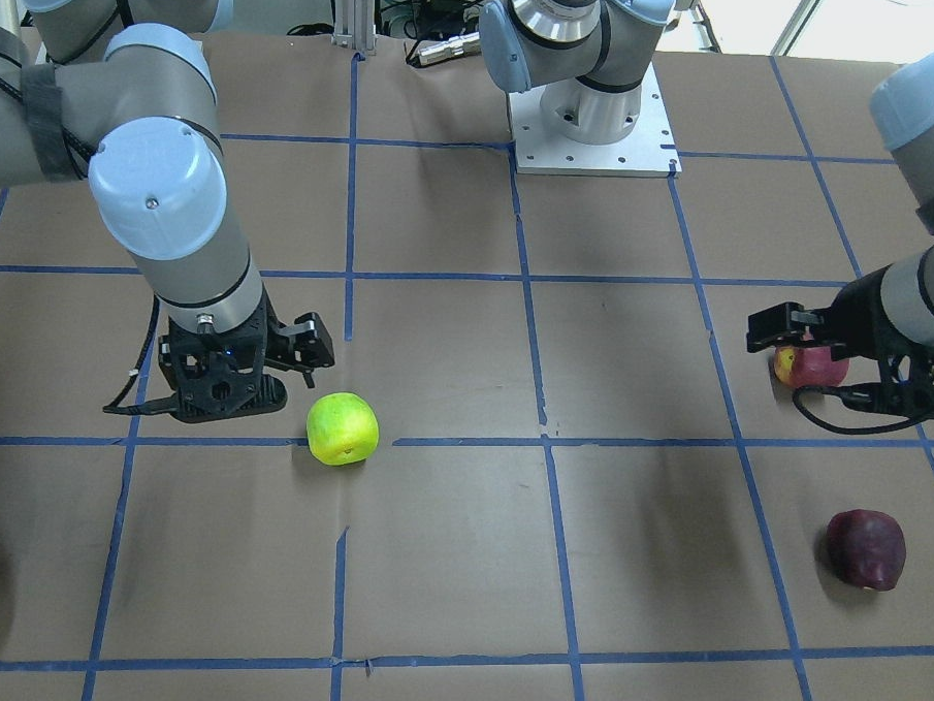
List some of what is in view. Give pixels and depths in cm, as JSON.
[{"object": "dark red apple", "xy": [868, 547], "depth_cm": 75.1}]
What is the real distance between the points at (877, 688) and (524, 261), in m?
0.621
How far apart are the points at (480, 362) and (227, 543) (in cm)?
37.0
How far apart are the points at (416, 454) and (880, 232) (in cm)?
76.8
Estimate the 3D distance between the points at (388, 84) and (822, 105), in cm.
71.2
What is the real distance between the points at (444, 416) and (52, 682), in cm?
49.4
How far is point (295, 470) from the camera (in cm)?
83.2
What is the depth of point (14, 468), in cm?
81.9
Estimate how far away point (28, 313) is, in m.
0.915
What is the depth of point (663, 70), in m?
1.202
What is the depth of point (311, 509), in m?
0.809
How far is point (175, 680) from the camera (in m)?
0.718
